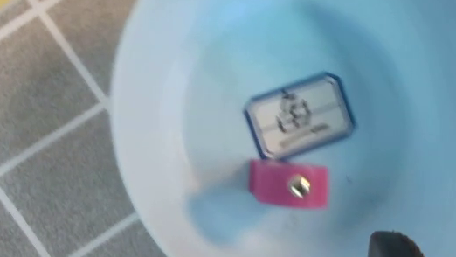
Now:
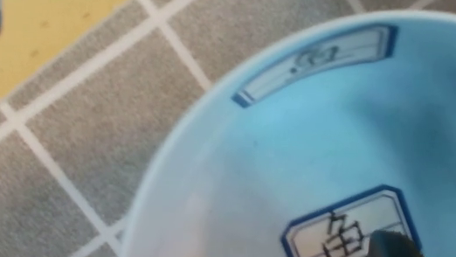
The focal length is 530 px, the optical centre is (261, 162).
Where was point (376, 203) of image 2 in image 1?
[319, 86]
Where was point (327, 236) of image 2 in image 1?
[280, 110]
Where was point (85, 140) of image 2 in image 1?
[91, 26]
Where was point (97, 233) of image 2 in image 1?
[98, 101]
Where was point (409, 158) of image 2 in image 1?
[346, 51]
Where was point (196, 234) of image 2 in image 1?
[176, 101]
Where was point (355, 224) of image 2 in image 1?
[304, 103]
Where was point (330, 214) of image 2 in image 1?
[282, 93]
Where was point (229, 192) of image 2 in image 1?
[203, 72]
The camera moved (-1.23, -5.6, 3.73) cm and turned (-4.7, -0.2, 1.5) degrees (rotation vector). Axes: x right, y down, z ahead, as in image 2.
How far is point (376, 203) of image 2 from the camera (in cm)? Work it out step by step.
Match in image 1: (319, 86)
Lens distortion: small
Without the rotation = (319, 86) rotated by (4.7, 0.2, -1.5) degrees = (319, 39)
Disparity in y = 39 - 203 = -164 px
Pixels from centre = 39 - 162 = -123 px
Depth = (focal length * move down - pixels from centre * move ahead) / disparity = (530 * (-5.6) - (-123) * 3.73) / (-164) = (-2968 - (-458.79)) / (-164) = -2509.21 / (-164) = 15.3 cm
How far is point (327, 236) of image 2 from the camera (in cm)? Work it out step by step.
Match in image 1: (280, 110)
Lens distortion: small
Without the rotation = (280, 110) rotated by (4.7, 0.2, -1.5) degrees = (280, 65)
Disparity in y = 65 - 236 = -171 px
Pixels from centre = 65 - 162 = -97 px
Depth = (focal length * move down - pixels from centre * move ahead) / disparity = (530 * (-5.6) - (-97) * 3.73) / (-171) = (-2968 - (-361.81)) / (-171) = -2606.19 / (-171) = 15.2 cm
